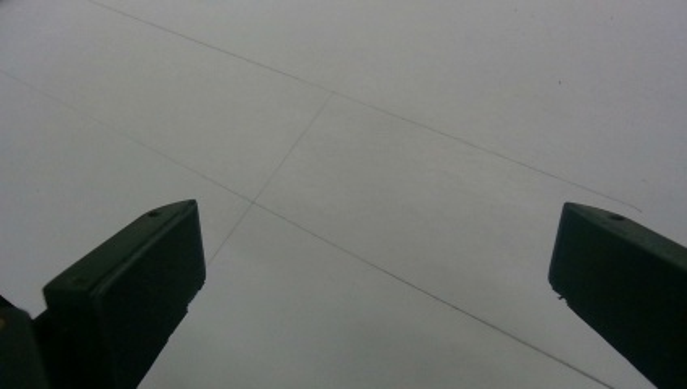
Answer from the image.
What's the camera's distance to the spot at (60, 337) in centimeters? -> 5.6 centimetres
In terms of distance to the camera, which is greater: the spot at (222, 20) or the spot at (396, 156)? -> the spot at (222, 20)
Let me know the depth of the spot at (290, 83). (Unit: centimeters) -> 24.5 centimetres
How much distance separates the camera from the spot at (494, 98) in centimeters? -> 22.8 centimetres
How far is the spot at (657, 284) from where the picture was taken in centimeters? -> 6.6 centimetres
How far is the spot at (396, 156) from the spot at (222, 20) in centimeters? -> 18.7 centimetres
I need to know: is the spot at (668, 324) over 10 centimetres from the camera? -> no
